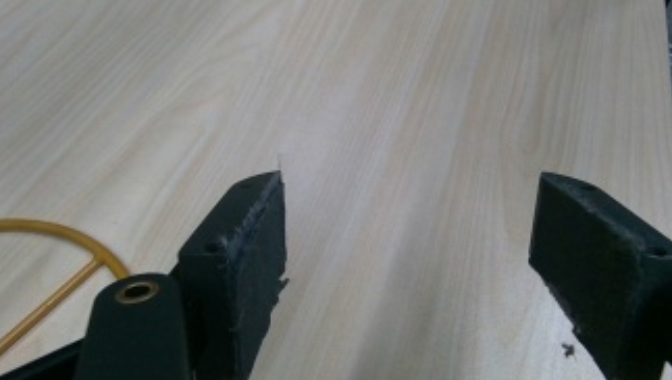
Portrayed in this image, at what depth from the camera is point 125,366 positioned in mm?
56

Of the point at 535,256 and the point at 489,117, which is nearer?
the point at 535,256

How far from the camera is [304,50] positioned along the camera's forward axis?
0.872ft

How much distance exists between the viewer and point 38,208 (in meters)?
0.215

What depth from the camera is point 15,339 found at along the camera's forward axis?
181 millimetres

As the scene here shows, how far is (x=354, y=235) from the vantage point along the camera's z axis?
19.6cm

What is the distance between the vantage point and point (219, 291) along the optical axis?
7.3 centimetres

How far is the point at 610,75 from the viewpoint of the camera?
240 millimetres

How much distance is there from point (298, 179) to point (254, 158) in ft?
0.084

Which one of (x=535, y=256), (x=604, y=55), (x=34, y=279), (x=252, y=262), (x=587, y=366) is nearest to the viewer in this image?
(x=252, y=262)

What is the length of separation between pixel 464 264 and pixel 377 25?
16.3 cm

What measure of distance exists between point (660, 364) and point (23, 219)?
0.786ft

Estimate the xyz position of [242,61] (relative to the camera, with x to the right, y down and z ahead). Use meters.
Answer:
(-0.054, -0.075, 0.264)

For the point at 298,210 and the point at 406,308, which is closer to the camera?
the point at 406,308

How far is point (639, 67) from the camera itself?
0.242m

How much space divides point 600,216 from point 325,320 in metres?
0.121

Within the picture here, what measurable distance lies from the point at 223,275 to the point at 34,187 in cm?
19.5

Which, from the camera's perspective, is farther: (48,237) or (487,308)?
(48,237)

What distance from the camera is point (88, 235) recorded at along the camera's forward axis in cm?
20.5

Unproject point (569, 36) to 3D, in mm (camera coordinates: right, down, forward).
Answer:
(142, -94, 261)

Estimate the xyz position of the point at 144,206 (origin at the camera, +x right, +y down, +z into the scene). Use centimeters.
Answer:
(-8.6, 0.7, 21.2)

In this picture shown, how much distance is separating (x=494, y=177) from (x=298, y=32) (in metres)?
0.150

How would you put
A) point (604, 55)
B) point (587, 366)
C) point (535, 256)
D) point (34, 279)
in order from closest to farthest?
point (535, 256) < point (587, 366) < point (34, 279) < point (604, 55)
